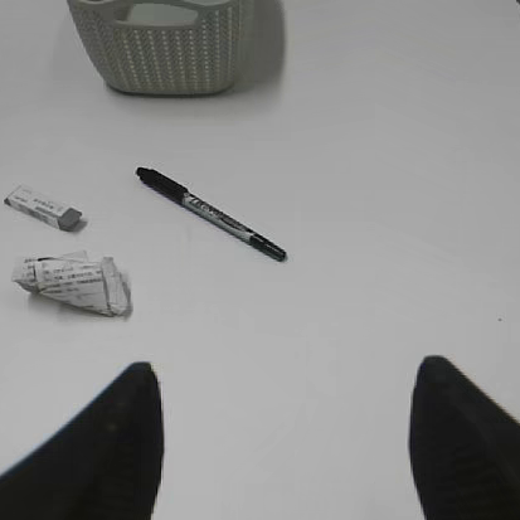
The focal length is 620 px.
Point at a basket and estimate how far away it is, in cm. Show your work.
Pixel: (150, 47)
Opposite edges: (86, 47), (246, 47)
Span in pixels = 246 − 86 = 160 px
Physical span ≈ 12.9 cm
Depth = focal length × physical span / span in pixels = 620 × 12.9 / 160 = 50.0 cm
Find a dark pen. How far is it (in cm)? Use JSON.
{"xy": [152, 179], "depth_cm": 47.1}
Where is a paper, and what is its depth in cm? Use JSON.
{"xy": [86, 283], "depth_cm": 38.6}
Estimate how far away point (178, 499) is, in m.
0.34
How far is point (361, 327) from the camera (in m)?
0.41
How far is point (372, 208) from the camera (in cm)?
47.2
